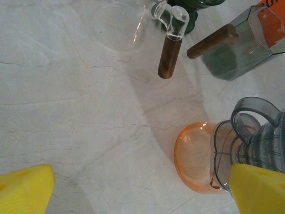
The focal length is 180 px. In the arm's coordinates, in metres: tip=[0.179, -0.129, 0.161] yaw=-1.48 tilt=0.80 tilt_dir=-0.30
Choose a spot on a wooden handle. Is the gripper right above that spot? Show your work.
Wooden handle: pixel (211, 41)
Spot straight below the gripper: (99, 164)
Offset right in the image ≈ 0.137 m
Offset up in the image ≈ 0.166 m
Image right, in the arm's axes = (cos(yaw), sin(yaw)) = (cos(-1.48), sin(-1.48)) = (0.091, -0.996)
Image up, in the arm's axes = (-sin(yaw), cos(yaw)) = (0.996, 0.091)
Move = offset right * image right + offset up * image up = 0.137 * (0.091, -0.996) + 0.166 * (0.996, 0.091) = (0.178, -0.121) m
Target = tip + move = (0.179, -0.129) + (0.178, -0.121) = (0.357, -0.250) m
Length of the move = sqrt(0.178^2 + (-0.121)^2) = 0.215 m
Lined up (within 0.02 m)? 0.215 >= 0.02, so no
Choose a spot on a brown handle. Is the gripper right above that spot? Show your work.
Brown handle: pixel (169, 58)
Spot straight below the gripper: (99, 164)
Offset right in the image ≈ 0.070 m
Offset up in the image ≈ 0.128 m
Image right, in the arm's axes = (cos(yaw), sin(yaw)) = (cos(-1.48), sin(-1.48)) = (0.091, -0.996)
Image up, in the arm's axes = (-sin(yaw), cos(yaw)) = (0.996, 0.091)
Move = offset right * image right + offset up * image up = 0.070 * (0.091, -0.996) + 0.128 * (0.996, 0.091) = (0.134, -0.058) m
Target = tip + move = (0.179, -0.129) + (0.134, -0.058) = (0.313, -0.187) m
Length of the move = sqrt(0.134^2 + (-0.058)^2) = 0.146 m
Lined up (within 0.02 m)? 0.146 >= 0.02, so no
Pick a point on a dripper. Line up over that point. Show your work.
Dripper: pixel (258, 138)
Spot straight below the gripper: (99, 164)
Offset right in the image ≈ 0.101 m
Offset up in the image ≈ 0.021 m
Image right, in the arm's axes = (cos(yaw), sin(yaw)) = (cos(-1.48), sin(-1.48)) = (0.091, -0.996)
Image up, in the arm's axes = (-sin(yaw), cos(yaw)) = (0.996, 0.091)
Move = offset right * image right + offset up * image up = 0.101 * (0.091, -0.996) + 0.021 * (0.996, 0.091) = (0.030, -0.099) m
Target = tip + move = (0.179, -0.129) + (0.030, -0.099) = (0.209, -0.228) m
Length of the move = sqrt(0.030^2 + (-0.099)^2) = 0.103 m
Lined up before moving (within 0.02 m)? 0.103 >= 0.02, so no
